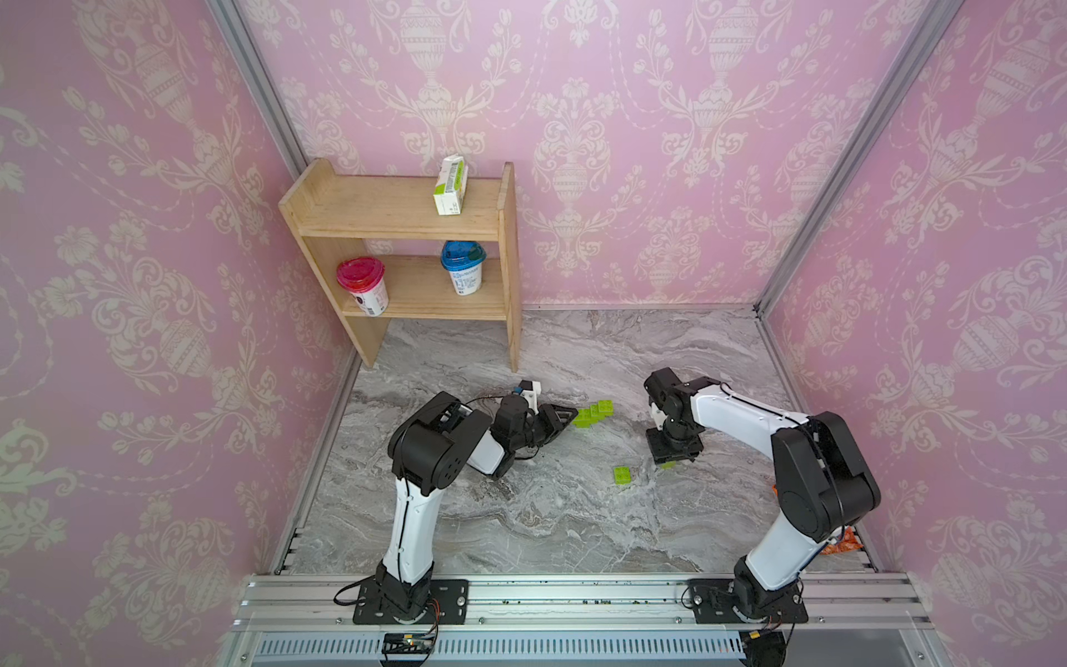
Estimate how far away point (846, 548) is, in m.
0.798
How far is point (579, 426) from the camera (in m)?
0.977
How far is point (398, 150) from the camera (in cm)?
90.5
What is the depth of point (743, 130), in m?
0.866
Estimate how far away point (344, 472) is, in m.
0.917
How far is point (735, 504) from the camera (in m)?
0.868
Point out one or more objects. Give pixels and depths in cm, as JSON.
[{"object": "wooden shelf unit", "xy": [378, 249], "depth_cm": 110.7}, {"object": "pink lid cup", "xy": [364, 277], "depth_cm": 83.8}, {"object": "white green carton box", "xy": [449, 191], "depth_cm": 76.2}, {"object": "aluminium base rail", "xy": [634, 618], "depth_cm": 74.5}, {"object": "blue lid cup", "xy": [463, 259], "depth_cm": 88.9}]
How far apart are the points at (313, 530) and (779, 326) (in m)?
1.280
